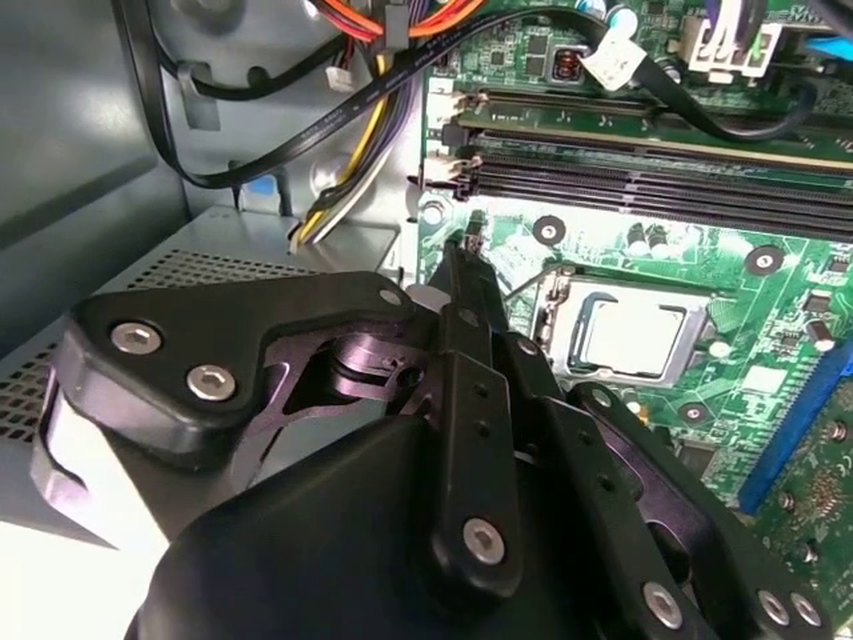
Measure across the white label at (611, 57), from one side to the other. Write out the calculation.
Real size ~ 1.2 cm
Opposite edges: (599, 46), (630, 75)
Size in the image = sqrt((630 - 599)**2 + (75 - 46)**2) = 42 px
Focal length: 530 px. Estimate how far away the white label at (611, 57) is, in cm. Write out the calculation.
Depth = focal length * real size / size in the image = 530 * 1.2 / 42 = 15.1 cm
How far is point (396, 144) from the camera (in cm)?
20.0
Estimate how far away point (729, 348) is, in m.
0.206
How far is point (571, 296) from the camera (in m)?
0.204
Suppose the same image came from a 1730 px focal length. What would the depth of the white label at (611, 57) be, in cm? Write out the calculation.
Depth = focal length * real size / size in the image = 1730 * 1.2 / 42 = 49.4 cm
